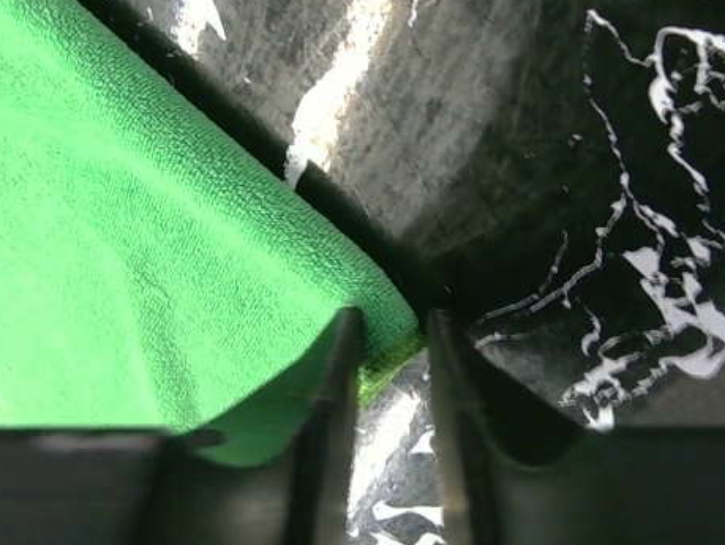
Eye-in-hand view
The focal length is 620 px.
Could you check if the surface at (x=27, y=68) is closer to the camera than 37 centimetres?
Yes.
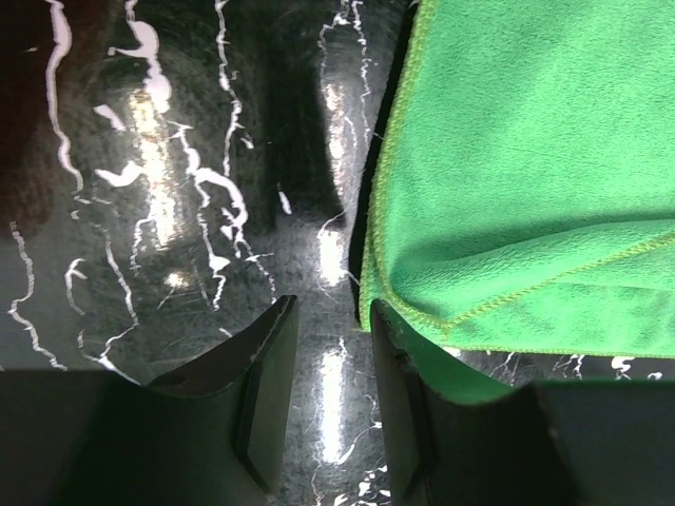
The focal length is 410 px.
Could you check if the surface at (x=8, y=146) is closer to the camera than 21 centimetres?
Yes.
